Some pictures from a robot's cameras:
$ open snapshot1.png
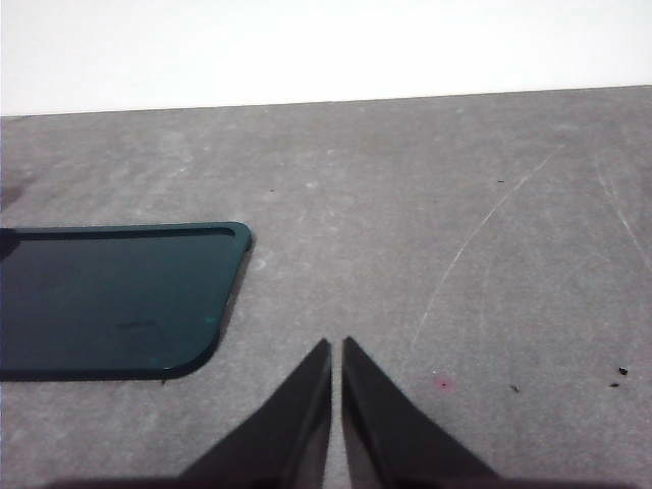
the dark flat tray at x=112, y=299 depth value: 13 in
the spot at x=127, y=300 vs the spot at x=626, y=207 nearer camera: the spot at x=127, y=300
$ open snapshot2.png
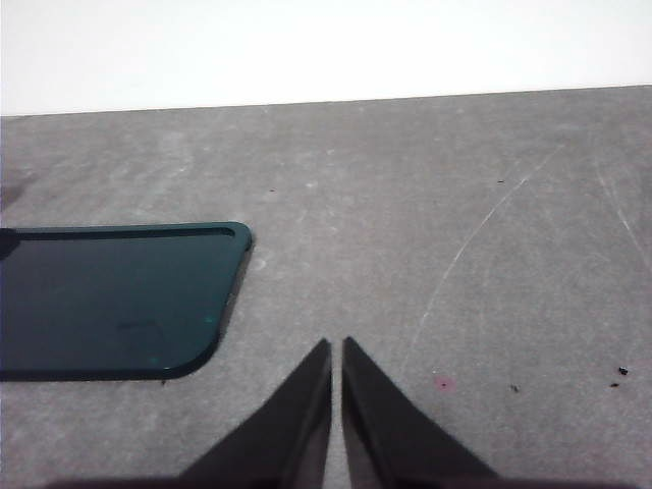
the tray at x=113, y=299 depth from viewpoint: 13 in
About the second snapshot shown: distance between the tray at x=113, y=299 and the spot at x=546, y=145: 18 in
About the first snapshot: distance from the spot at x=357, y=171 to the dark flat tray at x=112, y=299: 11 in
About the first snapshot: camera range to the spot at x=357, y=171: 19 in
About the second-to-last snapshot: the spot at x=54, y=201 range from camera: 18 in
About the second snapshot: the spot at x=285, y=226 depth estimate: 16 in
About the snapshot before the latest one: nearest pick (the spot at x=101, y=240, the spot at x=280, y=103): the spot at x=101, y=240
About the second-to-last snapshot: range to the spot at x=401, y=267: 13 in
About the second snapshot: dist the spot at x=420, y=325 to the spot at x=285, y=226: 6 in
